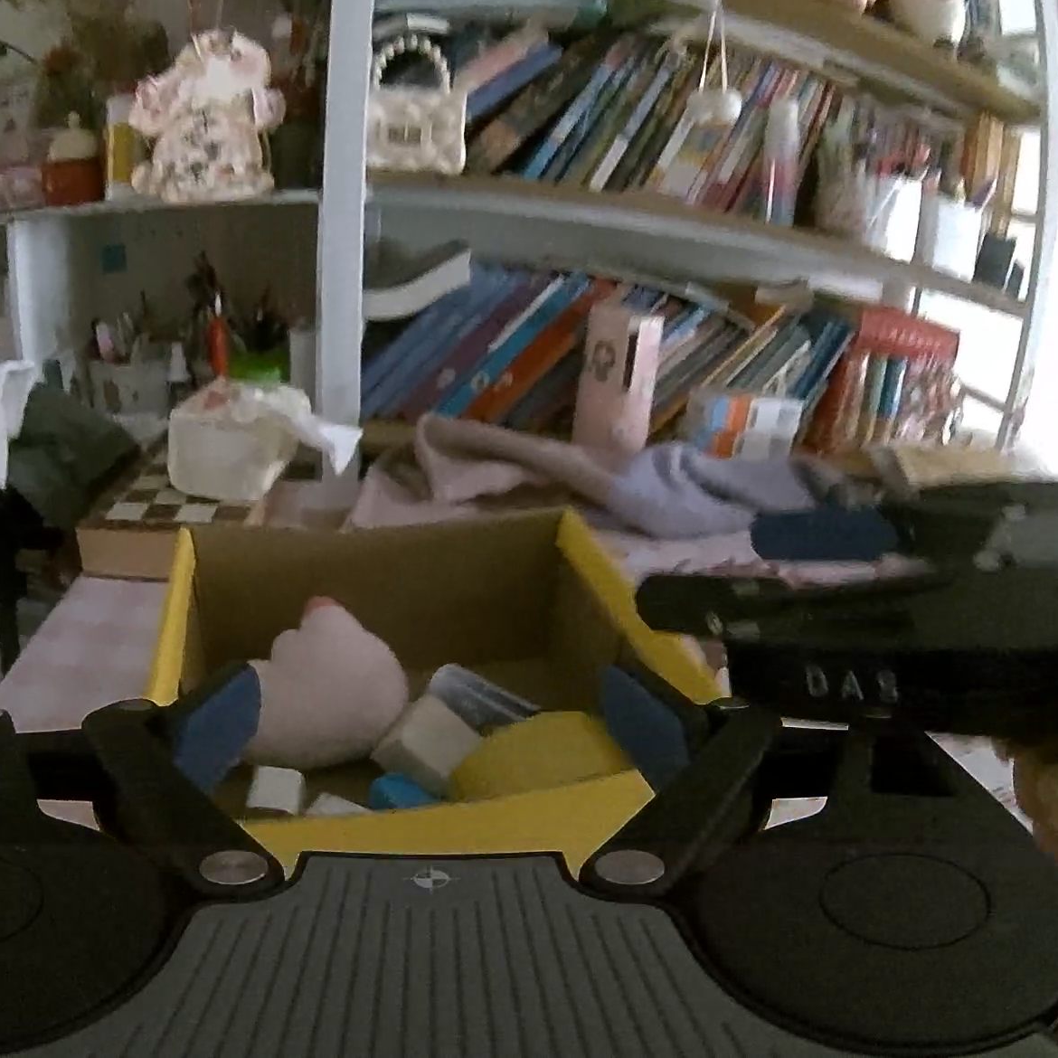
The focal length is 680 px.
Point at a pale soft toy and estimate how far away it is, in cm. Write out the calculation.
Pixel: (334, 688)
Edge pixels: (267, 660), (371, 750)
Apparent size = sqrt((371 - 267)**2 + (750 - 660)**2) = 138 px
True size ~ 7.4 cm
Depth = focal length * true size / apparent size = 680 * 7.4 / 138 = 36.5 cm
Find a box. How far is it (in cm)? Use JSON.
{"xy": [520, 599], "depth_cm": 42.5}
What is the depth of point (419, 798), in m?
0.311
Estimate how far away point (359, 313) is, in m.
0.659
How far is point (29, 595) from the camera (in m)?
0.845
